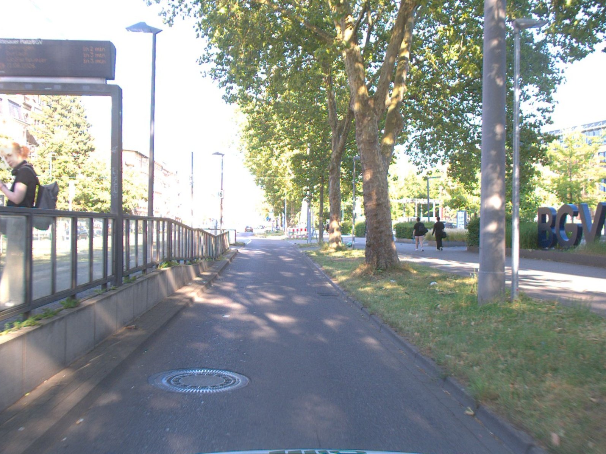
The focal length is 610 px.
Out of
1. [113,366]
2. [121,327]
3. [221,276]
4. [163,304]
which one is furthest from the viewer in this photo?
[221,276]

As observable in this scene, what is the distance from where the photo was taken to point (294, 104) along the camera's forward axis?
38006 mm

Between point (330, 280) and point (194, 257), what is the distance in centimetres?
403

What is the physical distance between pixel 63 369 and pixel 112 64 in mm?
4399

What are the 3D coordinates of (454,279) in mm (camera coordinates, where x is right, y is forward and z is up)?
(3636, 14830, -1211)

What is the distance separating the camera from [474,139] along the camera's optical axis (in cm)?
2620

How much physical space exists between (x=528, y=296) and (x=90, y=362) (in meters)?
7.84

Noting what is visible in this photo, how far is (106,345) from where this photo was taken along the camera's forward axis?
6.95 meters

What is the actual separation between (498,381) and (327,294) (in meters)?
9.35

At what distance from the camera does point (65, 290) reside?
613 cm

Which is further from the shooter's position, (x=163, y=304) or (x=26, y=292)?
(x=163, y=304)

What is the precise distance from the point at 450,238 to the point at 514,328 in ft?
91.3

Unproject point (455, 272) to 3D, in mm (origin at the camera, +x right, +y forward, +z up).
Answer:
(4232, 17109, -1192)

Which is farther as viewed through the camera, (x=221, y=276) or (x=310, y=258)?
(x=310, y=258)

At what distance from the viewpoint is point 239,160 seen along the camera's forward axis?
6480 centimetres

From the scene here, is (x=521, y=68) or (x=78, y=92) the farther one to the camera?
(x=521, y=68)

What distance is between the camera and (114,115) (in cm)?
823

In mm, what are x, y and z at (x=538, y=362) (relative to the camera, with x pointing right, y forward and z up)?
(2351, 6204, -1292)

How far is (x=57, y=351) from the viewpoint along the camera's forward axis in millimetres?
5455

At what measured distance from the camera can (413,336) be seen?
8.35 meters

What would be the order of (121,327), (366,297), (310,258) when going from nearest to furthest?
(121,327) < (366,297) < (310,258)

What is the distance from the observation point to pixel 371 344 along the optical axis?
8.57 metres

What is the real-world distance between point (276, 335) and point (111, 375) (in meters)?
3.55
